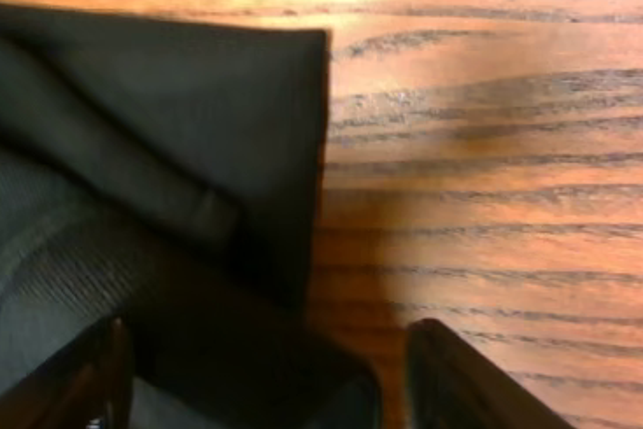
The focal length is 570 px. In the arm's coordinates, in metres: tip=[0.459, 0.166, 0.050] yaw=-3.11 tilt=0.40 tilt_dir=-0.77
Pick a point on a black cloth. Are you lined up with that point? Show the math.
Black cloth: at (9, 174)
Where the gripper would land: (279, 325)
Gap right in the image: about -0.073 m
Gap up in the image: about 0.020 m
Image right, in the arm's axes = (cos(yaw), sin(yaw)) = (cos(-3.11), sin(-3.11)) = (-1.000, -0.032)
Image up, in the arm's axes = (-sin(yaw), cos(yaw)) = (0.032, -1.000)
Move = gap right * image right + gap up * image up = -0.073 * (-1.000, -0.032) + 0.020 * (0.032, -1.000) = (0.074, -0.018) m
Goal = tip + move = (0.459, 0.166) + (0.074, -0.018) = (0.533, 0.148) m
Distance to move = sqrt(0.074^2 + (-0.018)^2) = 0.076 m
Lined up (within 0.02 m)? 0.076 >= 0.02, so no
